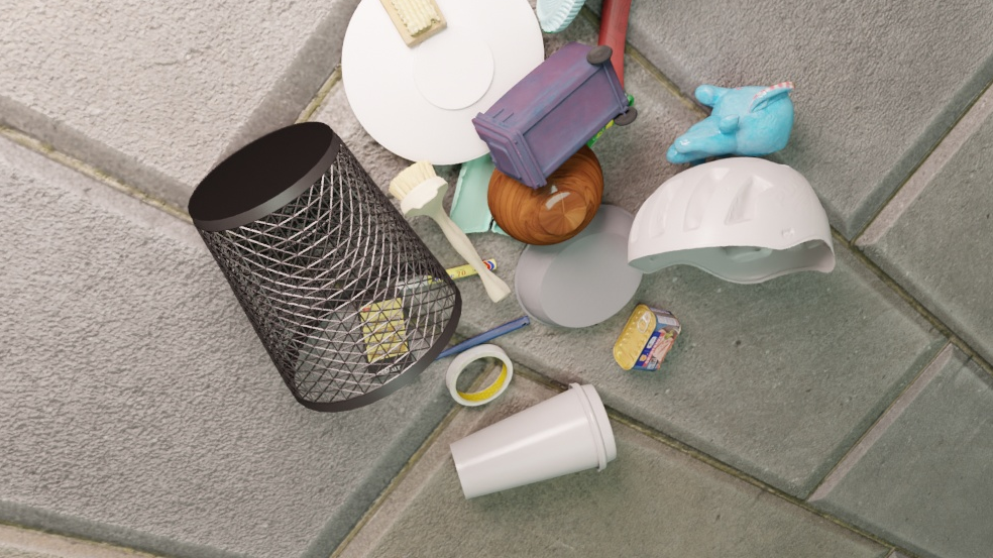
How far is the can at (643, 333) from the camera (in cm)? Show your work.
Opposite edges: (662, 309), (627, 370)
Actual size across the line of sight ≈ 10.5 cm
Size in pixels = √((662 - 627)² + (370 - 309)²) = 70 px
Focal length ≈ 930 px
Distance = focal length · actual size / size in pixels = 930 · 10.5 / 70 = 139.5 cm
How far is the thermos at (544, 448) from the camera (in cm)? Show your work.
Opposite edges: (455, 468), (609, 420)
Actual size across the line of sight ≈ 23.3 cm
Size in pixels = √((609 - 455)² + (468 - 420)²) = 161 px
Distance = focal length · actual size / size in pixels = 930 · 23.3 / 161 = 134.6 cm
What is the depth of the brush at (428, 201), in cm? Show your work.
Opposite edges: (413, 163), (495, 302)
Actual size across the line of sight ≈ 19.1 cm
Size in pixels = √((495 - 413)² + (302 - 163)²) = 161 px
Distance = focal length · actual size / size in pixels = 930 · 19.1 / 161 = 110.3 cm
